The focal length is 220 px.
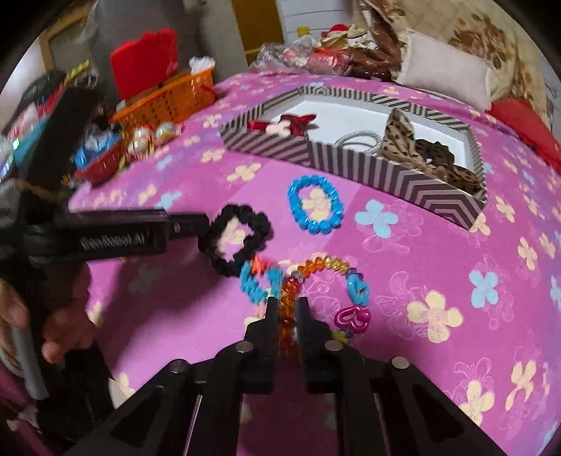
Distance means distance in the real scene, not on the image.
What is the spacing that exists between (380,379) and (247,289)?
109 mm

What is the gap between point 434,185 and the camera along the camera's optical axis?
14.3cm

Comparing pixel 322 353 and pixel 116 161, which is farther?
pixel 116 161

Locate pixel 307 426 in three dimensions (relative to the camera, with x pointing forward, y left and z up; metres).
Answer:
(0.095, -0.015, -0.103)

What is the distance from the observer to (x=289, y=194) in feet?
0.647

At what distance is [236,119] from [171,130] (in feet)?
0.675

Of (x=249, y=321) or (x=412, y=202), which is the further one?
(x=412, y=202)

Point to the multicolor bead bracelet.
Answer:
[305,270]

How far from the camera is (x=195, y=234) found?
0.156 metres

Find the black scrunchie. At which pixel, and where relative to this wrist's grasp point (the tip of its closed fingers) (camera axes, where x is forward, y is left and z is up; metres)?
(236, 239), offset (0.056, 0.041, 0.045)

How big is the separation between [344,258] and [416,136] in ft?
0.822

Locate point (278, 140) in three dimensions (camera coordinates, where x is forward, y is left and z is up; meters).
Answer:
(0.218, 0.004, 0.120)

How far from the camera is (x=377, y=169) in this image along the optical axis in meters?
0.173

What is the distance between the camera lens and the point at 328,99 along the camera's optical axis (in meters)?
0.340

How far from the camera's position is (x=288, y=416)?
100 mm

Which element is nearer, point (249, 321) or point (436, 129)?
point (249, 321)

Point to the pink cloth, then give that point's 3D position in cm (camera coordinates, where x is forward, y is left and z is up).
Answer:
(438, 253), at (14.3, -12.7, -0.3)

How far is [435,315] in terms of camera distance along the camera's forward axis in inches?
4.61

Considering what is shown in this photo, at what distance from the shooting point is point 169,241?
0.201m

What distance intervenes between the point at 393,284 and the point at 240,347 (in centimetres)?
11.4
